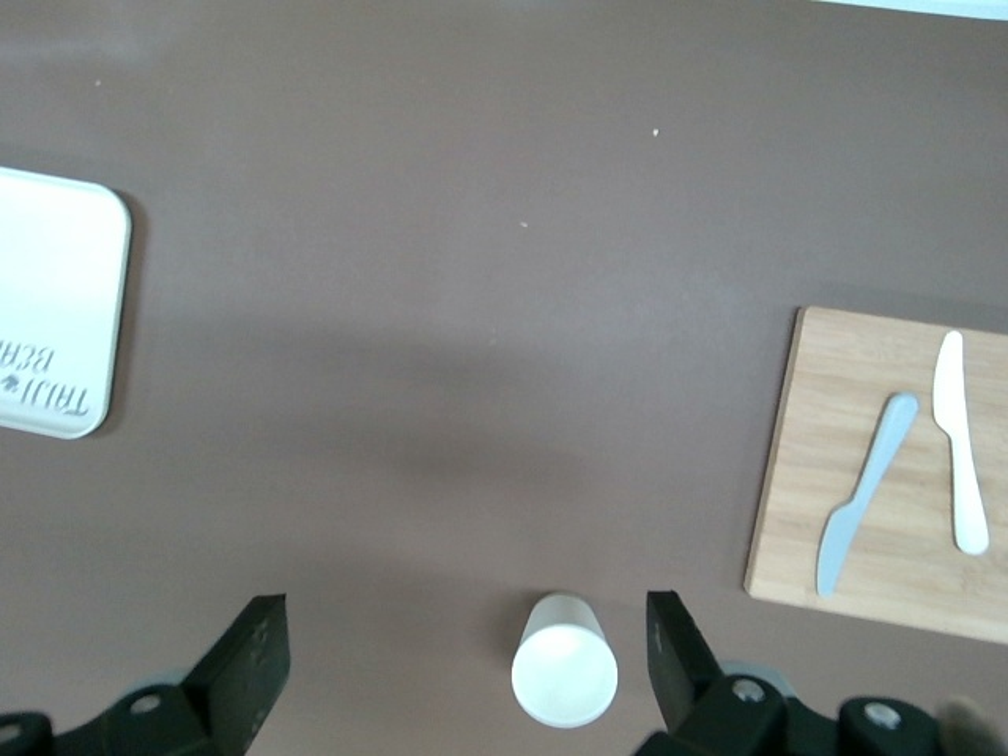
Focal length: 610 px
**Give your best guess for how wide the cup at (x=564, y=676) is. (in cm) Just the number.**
7.3

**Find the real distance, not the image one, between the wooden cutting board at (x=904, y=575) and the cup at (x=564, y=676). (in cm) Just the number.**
28.3

